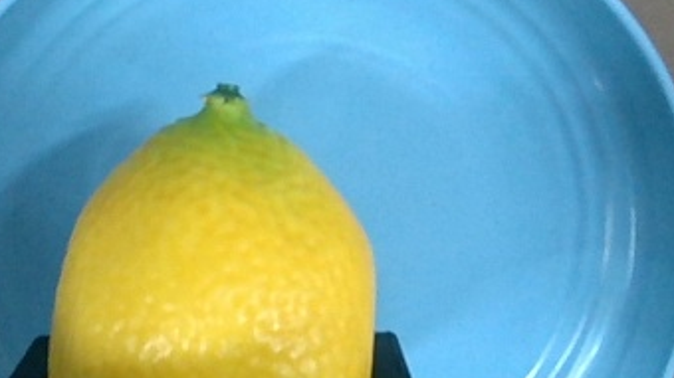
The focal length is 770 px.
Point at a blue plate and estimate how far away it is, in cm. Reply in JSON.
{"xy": [470, 86], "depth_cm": 19.5}
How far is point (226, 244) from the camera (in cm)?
12.1
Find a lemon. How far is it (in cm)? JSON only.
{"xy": [215, 303], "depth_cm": 11.7}
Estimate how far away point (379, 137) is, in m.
0.20
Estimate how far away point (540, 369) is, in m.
0.21
